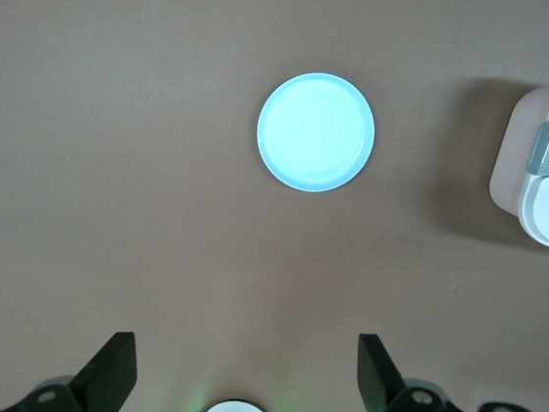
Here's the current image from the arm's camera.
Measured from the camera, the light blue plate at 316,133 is 0.612 m away.
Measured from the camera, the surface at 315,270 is 0.670 m away.
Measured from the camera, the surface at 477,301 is 0.672 m away.
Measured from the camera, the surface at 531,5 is 0.566 m away.
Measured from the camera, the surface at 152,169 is 0.641 m away.
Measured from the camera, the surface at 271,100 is 0.596 m away.
